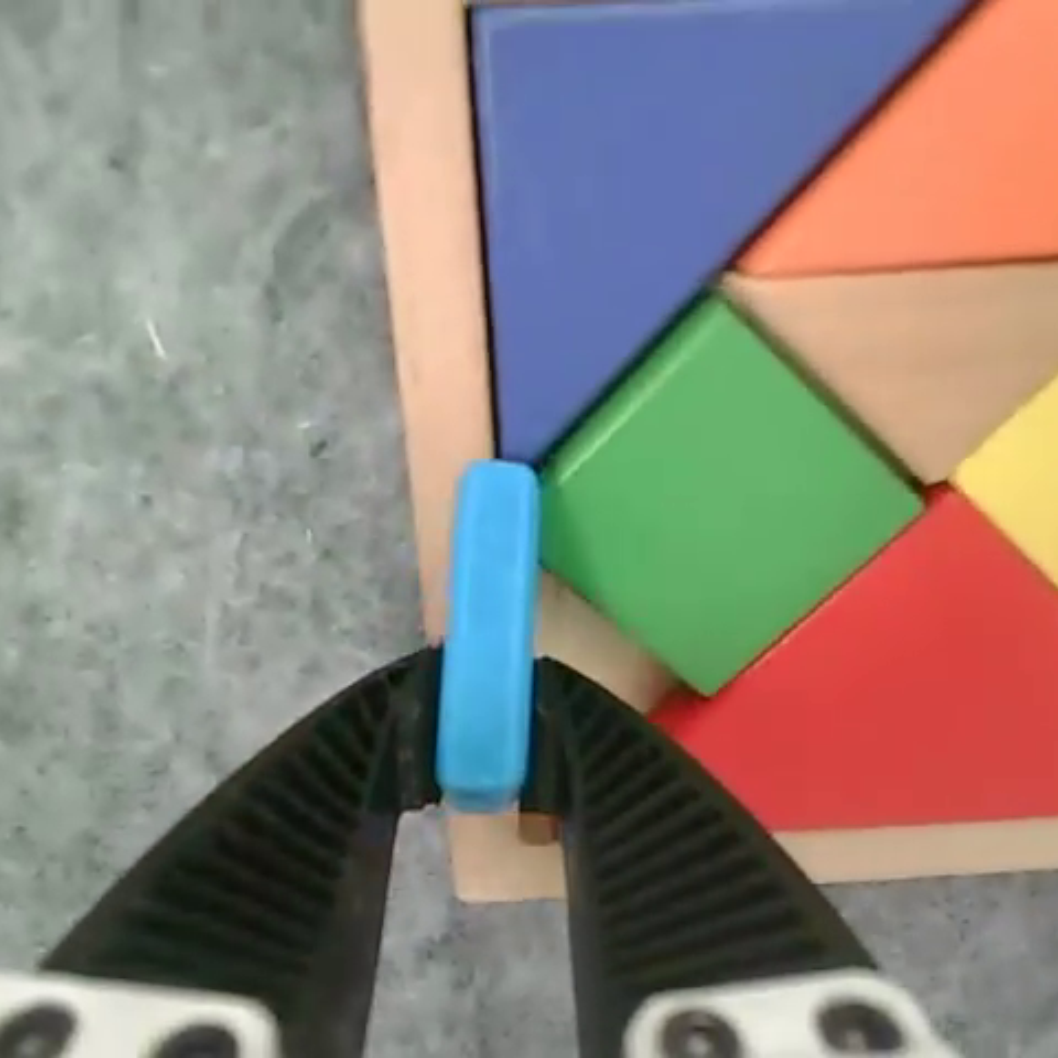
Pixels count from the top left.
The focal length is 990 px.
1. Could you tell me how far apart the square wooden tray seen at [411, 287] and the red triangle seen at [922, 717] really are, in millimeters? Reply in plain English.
It's about 86 mm.
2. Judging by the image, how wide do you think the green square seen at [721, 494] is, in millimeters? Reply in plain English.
It's about 37 mm across.
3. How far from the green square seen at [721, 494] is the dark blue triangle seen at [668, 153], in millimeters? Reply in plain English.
The distance is about 39 mm.
